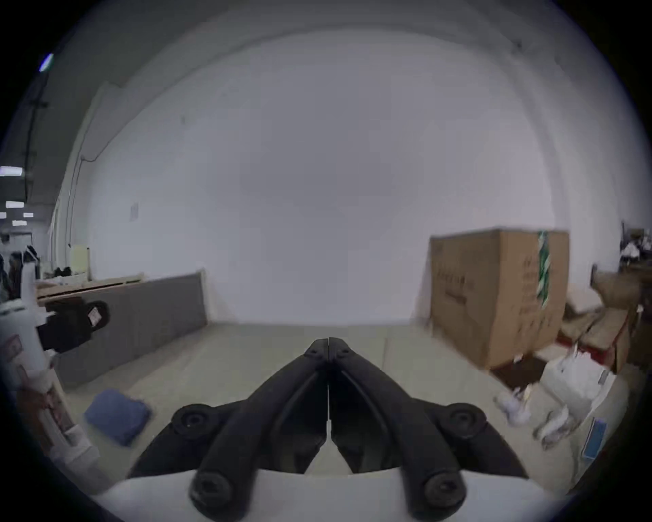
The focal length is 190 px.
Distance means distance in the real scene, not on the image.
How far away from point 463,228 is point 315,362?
130.6 cm

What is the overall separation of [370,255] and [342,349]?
3.419 ft

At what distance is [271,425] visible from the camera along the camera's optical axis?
45 mm

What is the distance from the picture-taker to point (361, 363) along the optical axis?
0.264ft

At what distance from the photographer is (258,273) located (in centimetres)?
118.6

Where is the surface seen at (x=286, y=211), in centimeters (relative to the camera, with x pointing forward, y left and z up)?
(113.7, 24.4, 30.6)

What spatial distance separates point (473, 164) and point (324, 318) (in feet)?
4.741

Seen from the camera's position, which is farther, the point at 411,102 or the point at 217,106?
the point at 217,106

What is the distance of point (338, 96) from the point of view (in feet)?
3.320

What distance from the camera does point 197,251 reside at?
1230mm

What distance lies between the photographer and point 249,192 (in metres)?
1.154

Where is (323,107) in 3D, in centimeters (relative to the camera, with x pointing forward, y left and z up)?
(103.6, 1.7, 103.9)

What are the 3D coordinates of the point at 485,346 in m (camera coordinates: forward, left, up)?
(0.488, -0.572, -0.305)

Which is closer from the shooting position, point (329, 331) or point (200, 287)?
point (329, 331)

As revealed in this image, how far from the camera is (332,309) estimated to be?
1.147m

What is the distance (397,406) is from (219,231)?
1.400 m

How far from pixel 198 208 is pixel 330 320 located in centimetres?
124.6

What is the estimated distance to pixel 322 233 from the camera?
112.4 centimetres

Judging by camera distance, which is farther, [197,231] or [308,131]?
[197,231]

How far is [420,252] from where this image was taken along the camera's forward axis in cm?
106.7

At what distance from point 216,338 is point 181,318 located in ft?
0.936
